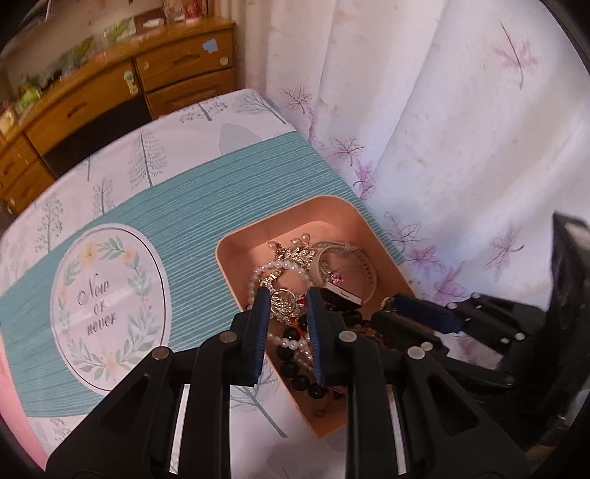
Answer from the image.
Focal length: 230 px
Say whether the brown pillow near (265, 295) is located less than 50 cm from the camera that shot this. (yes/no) Not in the image
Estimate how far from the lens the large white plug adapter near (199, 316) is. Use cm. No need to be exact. No large white plug adapter in this image
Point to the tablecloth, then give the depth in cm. (129, 206), 24 cm
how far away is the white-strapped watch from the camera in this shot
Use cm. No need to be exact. About 22 cm
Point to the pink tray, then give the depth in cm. (236, 254), 21 cm
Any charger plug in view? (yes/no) No
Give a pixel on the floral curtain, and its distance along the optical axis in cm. (442, 147), 22 cm
